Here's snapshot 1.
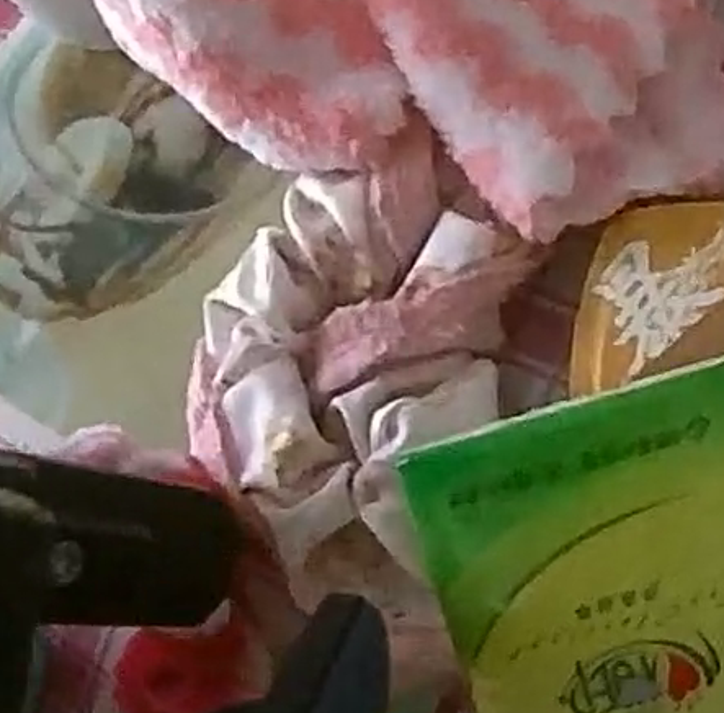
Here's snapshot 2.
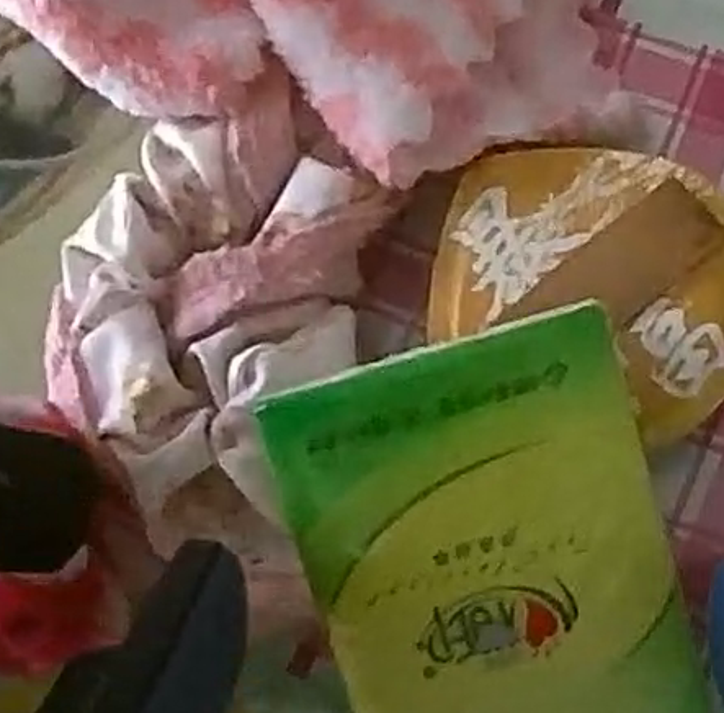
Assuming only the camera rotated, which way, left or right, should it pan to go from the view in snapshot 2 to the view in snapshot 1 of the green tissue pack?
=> Left.
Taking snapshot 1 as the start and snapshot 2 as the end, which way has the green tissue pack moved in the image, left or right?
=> Left.
